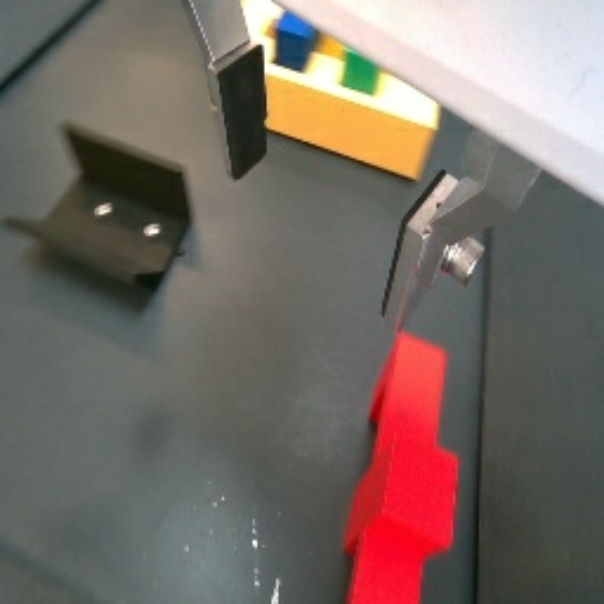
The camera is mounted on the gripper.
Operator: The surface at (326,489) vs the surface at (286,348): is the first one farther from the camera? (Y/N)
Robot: N
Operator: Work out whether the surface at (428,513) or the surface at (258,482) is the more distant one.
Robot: The surface at (258,482)
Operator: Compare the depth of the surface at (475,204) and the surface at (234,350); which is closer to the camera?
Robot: The surface at (475,204)
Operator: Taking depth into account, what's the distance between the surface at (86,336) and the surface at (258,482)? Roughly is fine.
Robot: 16 centimetres
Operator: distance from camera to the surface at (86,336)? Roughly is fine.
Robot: 29 centimetres
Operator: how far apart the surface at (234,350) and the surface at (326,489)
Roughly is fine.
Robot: 11 centimetres
